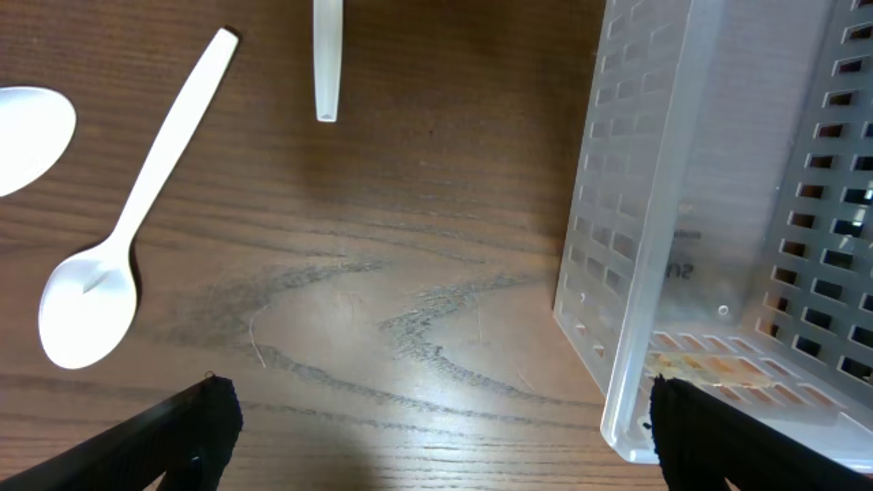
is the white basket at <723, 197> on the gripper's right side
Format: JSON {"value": true}
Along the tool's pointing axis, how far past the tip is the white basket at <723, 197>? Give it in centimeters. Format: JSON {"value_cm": 13.1}
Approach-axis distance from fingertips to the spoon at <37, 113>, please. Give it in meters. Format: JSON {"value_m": 0.110}
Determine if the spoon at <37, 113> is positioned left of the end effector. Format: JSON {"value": true}
